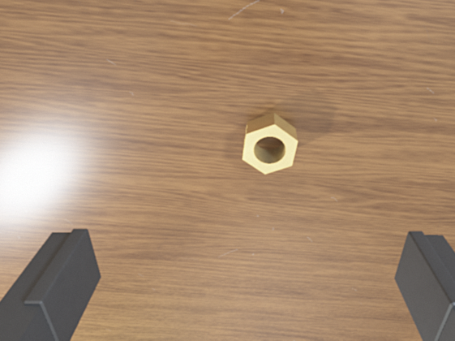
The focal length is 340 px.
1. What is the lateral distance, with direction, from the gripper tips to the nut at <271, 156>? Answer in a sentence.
The TCP must translate sideways to align with the nut at <271, 156>, by 1.4 centimeters to the right.
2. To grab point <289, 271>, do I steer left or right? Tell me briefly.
To reach point <289, 271>, the hand has to go right.
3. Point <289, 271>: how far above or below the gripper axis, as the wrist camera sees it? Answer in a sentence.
Viewed through the wrist-mounted camera, point <289, 271> is displaced vertically from the gripper's boresight by 14.6 centimeters down.
